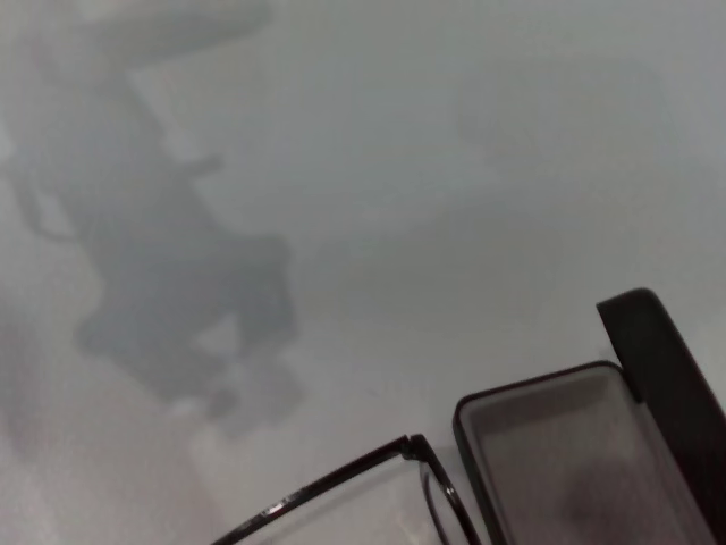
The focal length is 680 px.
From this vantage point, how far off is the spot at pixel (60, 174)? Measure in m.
0.328 m.
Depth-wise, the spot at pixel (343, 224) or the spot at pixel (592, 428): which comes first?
The spot at pixel (592, 428).
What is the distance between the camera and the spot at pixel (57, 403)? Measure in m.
0.274 m.
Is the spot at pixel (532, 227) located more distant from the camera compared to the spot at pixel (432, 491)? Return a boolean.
True
